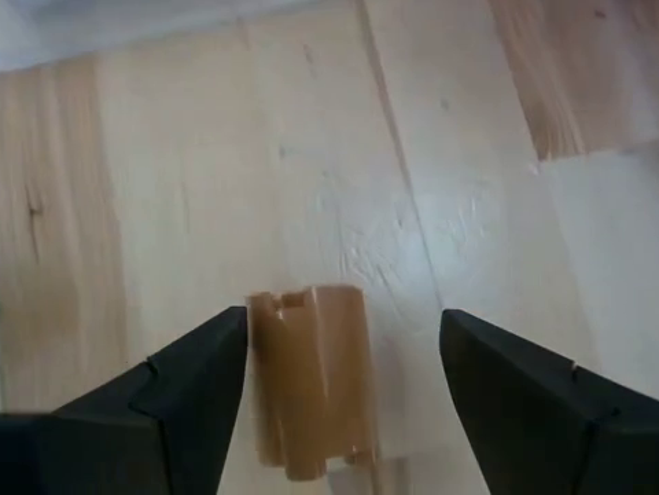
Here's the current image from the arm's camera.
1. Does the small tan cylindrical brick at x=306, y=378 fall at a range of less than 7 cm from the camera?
No.
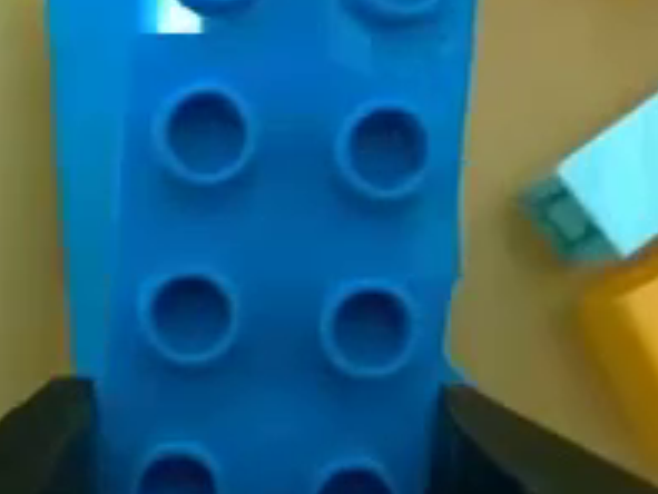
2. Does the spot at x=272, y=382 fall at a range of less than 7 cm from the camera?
No.
